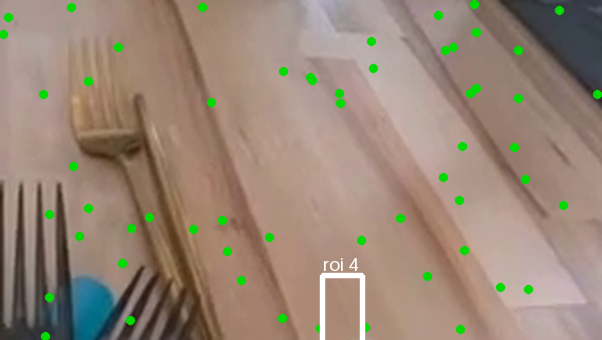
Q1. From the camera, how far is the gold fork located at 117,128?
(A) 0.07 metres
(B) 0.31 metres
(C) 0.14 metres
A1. B

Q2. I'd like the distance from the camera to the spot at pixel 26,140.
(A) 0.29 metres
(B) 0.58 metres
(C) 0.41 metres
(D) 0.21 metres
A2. A

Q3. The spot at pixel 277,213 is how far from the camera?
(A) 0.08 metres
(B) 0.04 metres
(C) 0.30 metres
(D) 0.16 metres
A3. C

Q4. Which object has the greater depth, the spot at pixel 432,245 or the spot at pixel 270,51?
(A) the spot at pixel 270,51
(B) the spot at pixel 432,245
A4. A

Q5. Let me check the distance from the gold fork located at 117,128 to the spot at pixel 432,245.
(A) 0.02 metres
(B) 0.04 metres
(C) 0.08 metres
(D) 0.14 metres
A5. D

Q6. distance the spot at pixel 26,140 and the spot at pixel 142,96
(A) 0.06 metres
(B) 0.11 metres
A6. A

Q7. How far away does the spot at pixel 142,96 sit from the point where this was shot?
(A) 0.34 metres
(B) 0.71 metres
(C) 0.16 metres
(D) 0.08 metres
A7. A

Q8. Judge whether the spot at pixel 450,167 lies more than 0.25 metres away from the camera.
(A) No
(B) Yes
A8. B

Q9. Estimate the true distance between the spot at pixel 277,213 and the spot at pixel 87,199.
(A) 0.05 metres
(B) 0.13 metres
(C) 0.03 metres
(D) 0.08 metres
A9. D

